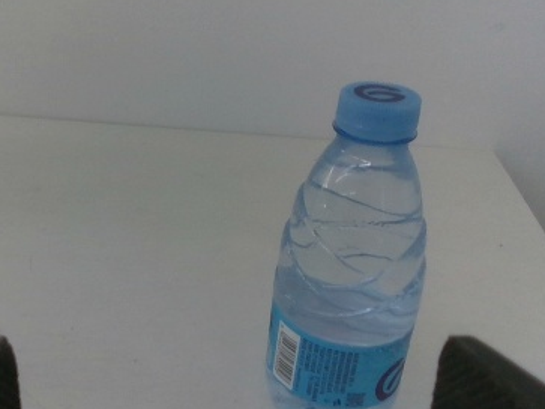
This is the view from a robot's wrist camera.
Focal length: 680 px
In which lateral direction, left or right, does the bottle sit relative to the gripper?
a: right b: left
a

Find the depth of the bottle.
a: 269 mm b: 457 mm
a

